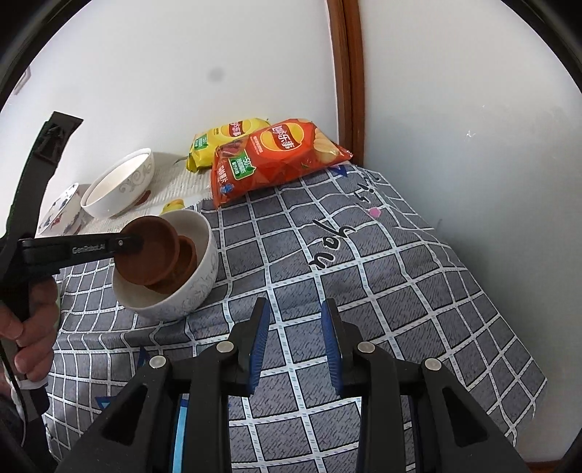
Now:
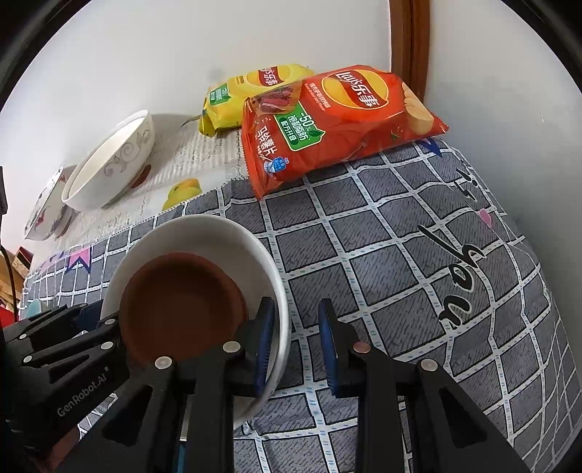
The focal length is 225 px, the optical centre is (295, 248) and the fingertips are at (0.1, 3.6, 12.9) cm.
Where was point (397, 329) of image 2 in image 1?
[280, 269]
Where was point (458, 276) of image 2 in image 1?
[328, 242]
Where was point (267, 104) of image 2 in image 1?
[225, 151]
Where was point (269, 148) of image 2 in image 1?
[223, 179]
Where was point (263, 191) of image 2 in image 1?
[218, 204]
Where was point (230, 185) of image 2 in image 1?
[202, 202]
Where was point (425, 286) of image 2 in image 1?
[303, 249]
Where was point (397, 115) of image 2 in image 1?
[305, 152]
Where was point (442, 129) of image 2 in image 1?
[345, 157]
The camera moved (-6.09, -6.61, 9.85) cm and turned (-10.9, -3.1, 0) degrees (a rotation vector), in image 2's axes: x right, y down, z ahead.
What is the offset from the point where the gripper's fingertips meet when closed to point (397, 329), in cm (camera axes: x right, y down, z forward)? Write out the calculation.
Match in image 1: (280, 269)
Lens distortion: too large to triangulate
Estimated depth ~ 11.3 cm
Right of the camera ~ 5.8 cm
Down from the camera ~ 4.7 cm
Offset = (right, down, depth) - fingertips = (5.8, 4.7, 11.3) - (0.1, 3.6, 12.9) = (5.7, 1.1, -1.6) cm
Between the fingers? no
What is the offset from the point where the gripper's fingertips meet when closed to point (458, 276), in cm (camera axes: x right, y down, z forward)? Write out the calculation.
Match in image 1: (328, 242)
Lens distortion: too large to triangulate
Estimated depth ~ 11.7 cm
Right of the camera ~ 10.6 cm
Down from the camera ~ 1.9 cm
Offset = (right, down, depth) - fingertips = (10.6, 1.9, 11.7) - (0.1, 3.6, 12.9) = (10.5, -1.7, -1.2) cm
Between the fingers? no
